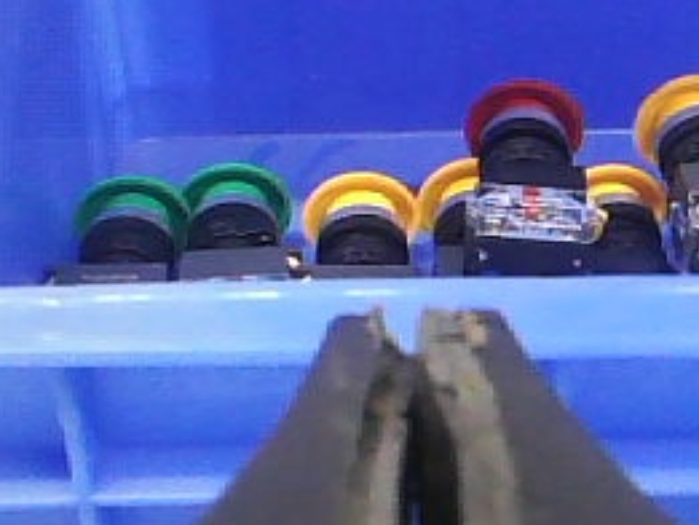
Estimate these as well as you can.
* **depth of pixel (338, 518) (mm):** 82
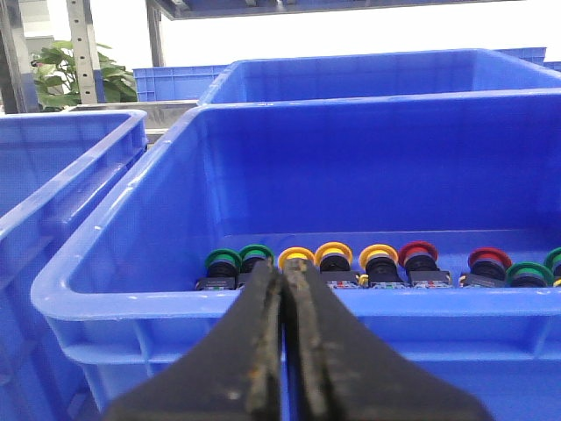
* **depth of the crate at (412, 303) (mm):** 168
